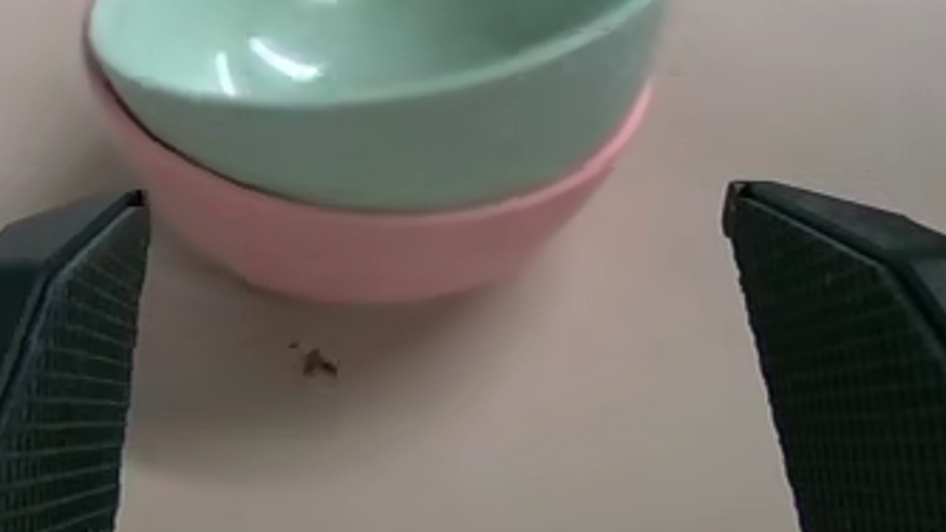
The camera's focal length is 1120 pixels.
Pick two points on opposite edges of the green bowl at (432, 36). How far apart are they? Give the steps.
Actual size ≈ 12.2 cm
Opposite edges: (92, 36), (652, 36)
Apparent size = 652 − 92 = 560 px
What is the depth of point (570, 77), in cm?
21.5
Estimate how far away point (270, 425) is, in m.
0.242
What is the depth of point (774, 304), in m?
0.094
